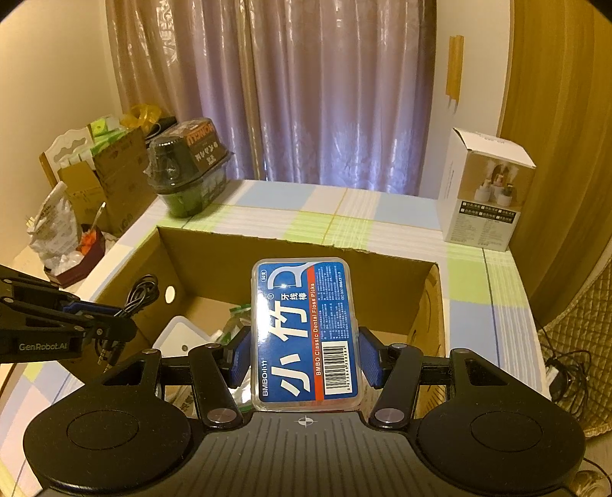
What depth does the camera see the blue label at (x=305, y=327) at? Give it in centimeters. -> Approximately 12.5 centimeters.
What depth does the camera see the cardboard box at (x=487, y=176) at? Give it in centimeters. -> Approximately 35.8 centimeters.
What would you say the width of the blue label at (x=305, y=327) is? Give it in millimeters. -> About 42 millimeters across.
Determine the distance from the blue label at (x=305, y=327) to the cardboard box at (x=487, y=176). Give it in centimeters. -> Approximately 39.8 centimeters.
